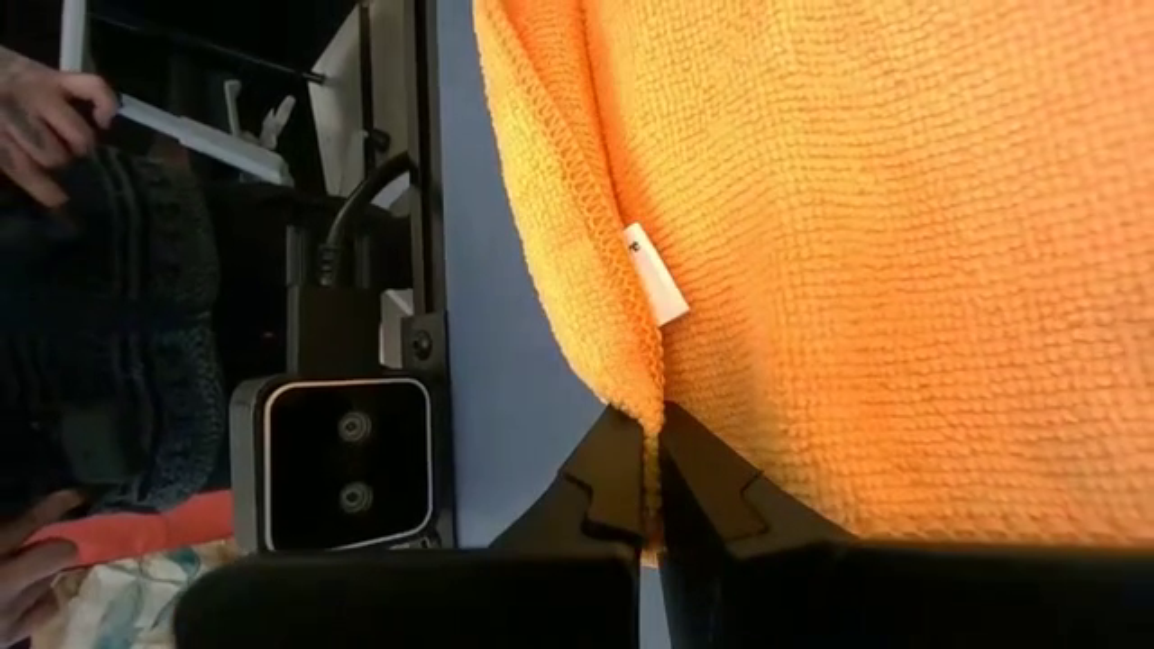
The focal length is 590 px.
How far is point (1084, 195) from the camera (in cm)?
7.6
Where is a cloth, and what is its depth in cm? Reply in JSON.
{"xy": [871, 159], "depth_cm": 9.3}
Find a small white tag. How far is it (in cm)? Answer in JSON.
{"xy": [668, 300], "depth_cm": 11.0}
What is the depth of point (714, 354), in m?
0.106
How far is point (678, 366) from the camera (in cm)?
11.0
